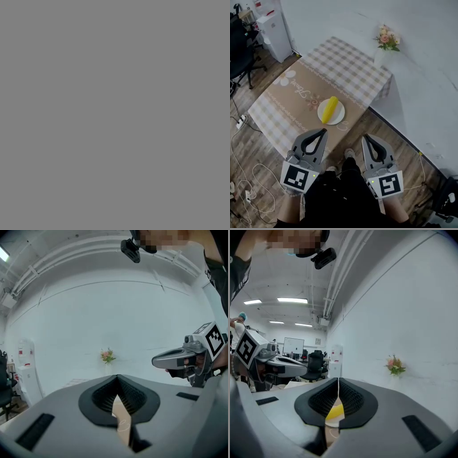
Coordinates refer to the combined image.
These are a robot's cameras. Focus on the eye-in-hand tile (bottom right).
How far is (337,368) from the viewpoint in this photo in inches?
65.68

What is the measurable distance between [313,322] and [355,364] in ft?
14.31

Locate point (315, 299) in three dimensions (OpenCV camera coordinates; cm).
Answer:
(-128.2, -204.9, 260.9)

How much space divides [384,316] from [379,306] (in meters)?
0.18

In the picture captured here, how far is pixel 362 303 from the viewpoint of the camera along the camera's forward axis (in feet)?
3.63

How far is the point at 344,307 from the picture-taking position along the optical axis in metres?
1.96

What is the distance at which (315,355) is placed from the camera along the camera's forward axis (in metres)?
2.02

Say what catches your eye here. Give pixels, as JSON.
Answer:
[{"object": "corn cob", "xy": [334, 412]}]

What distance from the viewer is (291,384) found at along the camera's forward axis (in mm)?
500

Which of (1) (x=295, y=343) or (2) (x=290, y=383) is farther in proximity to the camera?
(1) (x=295, y=343)

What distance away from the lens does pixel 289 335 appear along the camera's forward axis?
152.76 inches

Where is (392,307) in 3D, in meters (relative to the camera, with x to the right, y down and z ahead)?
(0.507, -0.373, 0.563)

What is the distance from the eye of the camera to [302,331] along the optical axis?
4.30 m

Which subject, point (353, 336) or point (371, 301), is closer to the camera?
point (371, 301)

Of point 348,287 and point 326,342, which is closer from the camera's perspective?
point 348,287

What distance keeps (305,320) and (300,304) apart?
157.5 centimetres

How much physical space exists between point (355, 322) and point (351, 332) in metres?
0.24

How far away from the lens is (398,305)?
0.50 metres
